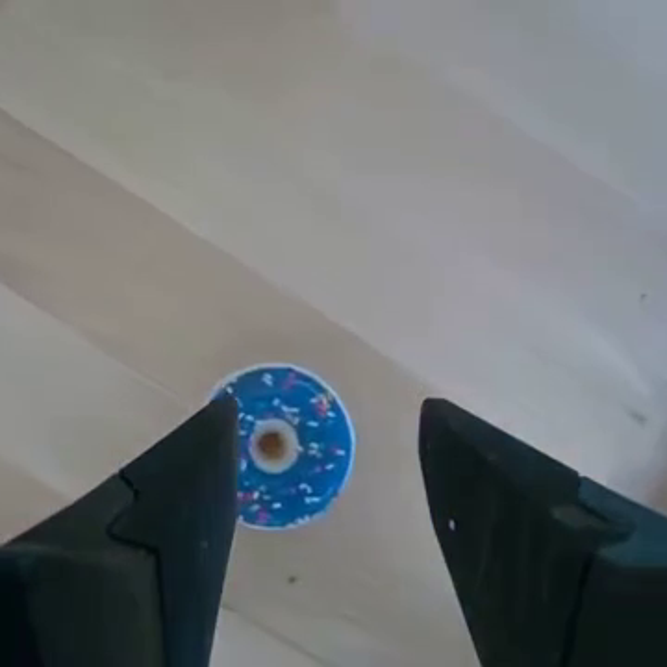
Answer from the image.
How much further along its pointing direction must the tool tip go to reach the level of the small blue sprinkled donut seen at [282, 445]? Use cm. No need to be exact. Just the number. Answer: 6
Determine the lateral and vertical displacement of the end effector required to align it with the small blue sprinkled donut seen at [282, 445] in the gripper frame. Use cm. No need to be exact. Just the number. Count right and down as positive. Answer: -1, 4
